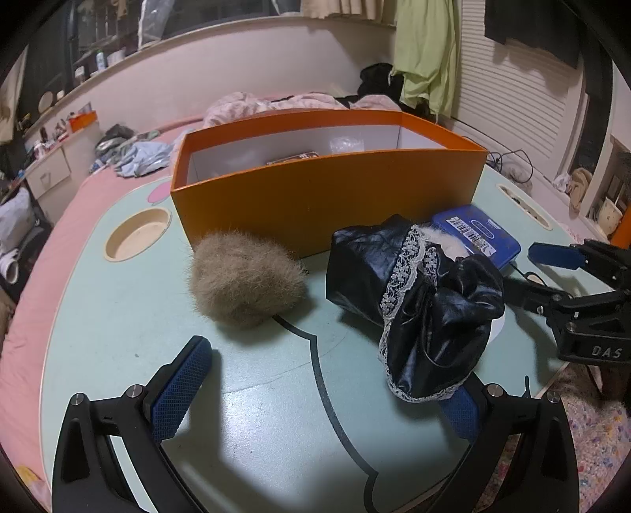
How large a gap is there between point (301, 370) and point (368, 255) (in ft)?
0.198

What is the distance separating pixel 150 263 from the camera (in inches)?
5.96

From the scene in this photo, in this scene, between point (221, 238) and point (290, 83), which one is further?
point (290, 83)

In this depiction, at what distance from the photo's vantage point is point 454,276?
72 millimetres

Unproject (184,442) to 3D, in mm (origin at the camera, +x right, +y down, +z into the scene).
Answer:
(-58, 78, 76)

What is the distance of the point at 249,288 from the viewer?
0.315 feet

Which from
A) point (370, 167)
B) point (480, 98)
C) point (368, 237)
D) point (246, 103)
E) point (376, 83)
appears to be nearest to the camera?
point (368, 237)

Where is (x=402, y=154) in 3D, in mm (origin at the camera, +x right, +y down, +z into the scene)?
(47, -61, 115)

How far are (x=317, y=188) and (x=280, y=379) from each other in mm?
92

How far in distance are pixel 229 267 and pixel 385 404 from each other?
0.089 metres

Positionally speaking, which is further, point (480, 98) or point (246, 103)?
point (480, 98)

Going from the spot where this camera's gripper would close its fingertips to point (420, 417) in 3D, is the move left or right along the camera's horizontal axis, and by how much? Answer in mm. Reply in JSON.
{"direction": "right", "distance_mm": 47}

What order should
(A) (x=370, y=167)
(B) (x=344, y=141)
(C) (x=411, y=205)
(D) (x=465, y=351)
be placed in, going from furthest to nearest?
(B) (x=344, y=141)
(C) (x=411, y=205)
(A) (x=370, y=167)
(D) (x=465, y=351)

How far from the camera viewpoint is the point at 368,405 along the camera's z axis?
0.092 metres

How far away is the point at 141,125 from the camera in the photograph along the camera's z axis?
938mm

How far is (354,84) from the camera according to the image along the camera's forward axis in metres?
1.109

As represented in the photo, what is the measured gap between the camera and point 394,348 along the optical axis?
2.78 inches

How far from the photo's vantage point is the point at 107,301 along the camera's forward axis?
12.7cm

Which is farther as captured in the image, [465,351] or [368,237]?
[368,237]

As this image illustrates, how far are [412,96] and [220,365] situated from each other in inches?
45.20

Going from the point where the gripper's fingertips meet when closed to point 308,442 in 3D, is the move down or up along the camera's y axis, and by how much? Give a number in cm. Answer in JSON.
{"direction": "down", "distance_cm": 3.7}

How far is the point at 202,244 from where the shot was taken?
10.1cm

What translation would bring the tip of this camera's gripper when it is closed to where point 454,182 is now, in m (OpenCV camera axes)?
(0.103, -0.098, 0.019)

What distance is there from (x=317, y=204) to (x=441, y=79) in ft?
3.476

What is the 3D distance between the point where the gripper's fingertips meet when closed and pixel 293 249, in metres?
0.048

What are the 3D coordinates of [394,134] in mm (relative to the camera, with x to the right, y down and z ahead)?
(89, -150, 234)

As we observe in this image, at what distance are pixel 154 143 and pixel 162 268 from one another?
109.0cm
